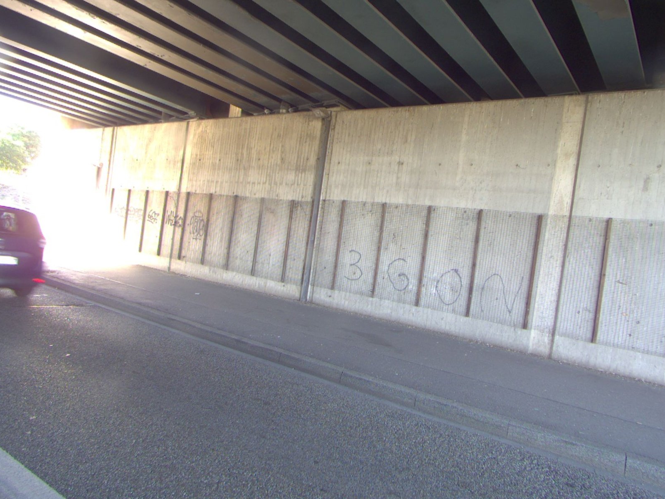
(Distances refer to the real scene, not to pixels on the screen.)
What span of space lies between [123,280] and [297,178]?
4.98 m

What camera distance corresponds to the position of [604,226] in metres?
6.54

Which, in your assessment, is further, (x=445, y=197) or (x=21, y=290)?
(x=445, y=197)

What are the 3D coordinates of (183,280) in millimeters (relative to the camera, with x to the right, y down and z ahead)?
(-4156, 840, 11759)

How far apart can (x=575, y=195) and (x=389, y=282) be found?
3.86 meters

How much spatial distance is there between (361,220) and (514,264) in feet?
11.2

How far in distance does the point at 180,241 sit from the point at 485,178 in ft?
30.3

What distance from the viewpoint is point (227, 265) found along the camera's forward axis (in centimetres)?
1163

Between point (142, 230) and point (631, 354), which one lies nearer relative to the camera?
point (631, 354)

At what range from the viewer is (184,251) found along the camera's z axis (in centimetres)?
1276

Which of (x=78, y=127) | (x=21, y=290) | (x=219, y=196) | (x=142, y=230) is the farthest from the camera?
(x=78, y=127)

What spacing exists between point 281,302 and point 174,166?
6.41 metres

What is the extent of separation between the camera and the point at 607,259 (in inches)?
254

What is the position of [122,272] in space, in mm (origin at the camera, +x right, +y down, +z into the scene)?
(-5903, 639, 12007)

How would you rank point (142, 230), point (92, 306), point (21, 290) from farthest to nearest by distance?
point (142, 230) > point (92, 306) > point (21, 290)

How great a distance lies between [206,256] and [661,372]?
10799 mm

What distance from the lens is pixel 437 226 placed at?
8.20 metres

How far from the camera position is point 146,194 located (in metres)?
14.0

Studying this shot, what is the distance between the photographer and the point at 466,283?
7770 mm

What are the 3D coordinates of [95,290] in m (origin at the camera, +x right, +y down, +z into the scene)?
(-4.81, 0.82, 8.69)

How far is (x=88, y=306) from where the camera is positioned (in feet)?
25.7

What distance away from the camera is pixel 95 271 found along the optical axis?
1147 centimetres
